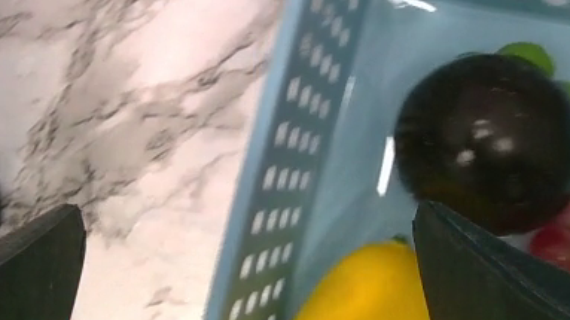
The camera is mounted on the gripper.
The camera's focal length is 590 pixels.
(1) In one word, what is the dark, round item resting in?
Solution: Basket
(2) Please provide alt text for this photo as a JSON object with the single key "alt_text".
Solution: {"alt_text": "A dark, round item and a yellow item in a blue-grey perforated plastic basket on a marble-patterned surface, with dark gripper fingers at the lower edges."}
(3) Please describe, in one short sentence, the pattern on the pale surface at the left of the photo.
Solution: The pale surface has irregular grey veining that resembles marble.
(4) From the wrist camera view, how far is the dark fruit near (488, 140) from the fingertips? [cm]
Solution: The separation between the fingertips and the dark fruit near (488, 140) measures 7.8 cm.
